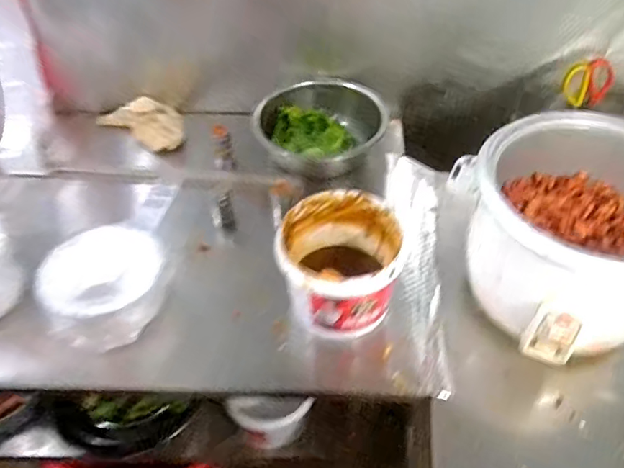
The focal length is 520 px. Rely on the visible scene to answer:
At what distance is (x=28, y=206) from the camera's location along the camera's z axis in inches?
42.14

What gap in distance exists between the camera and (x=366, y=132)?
1.06 m

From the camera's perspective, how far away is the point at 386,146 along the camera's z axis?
107.6 cm

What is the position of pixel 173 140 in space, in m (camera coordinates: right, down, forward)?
(-0.276, -0.186, 1.071)

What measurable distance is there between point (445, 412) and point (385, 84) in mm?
735

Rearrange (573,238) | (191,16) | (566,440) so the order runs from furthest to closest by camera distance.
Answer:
(191,16) → (573,238) → (566,440)

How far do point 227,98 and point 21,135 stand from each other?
16.96 inches

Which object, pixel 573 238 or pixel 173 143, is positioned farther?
pixel 173 143

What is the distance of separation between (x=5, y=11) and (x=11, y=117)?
17.0 centimetres

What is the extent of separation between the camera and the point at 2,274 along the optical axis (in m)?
0.83

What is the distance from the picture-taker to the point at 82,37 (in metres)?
1.03

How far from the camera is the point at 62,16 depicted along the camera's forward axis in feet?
3.23

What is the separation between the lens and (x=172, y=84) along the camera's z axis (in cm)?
116.1

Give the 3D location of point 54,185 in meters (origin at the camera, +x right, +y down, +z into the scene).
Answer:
(-0.535, -0.100, 1.118)

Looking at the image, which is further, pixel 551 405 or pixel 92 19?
pixel 92 19

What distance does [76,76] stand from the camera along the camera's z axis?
3.468 ft

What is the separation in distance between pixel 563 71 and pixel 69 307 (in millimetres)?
978

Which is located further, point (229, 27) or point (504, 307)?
point (229, 27)

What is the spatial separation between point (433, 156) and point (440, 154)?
0.01 m

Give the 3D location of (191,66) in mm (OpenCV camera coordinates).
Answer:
(-261, -363, 1164)

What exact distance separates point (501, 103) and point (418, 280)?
1.524 feet

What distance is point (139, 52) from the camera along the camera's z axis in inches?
43.51

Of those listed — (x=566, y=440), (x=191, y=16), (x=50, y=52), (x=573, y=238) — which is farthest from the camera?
(x=191, y=16)
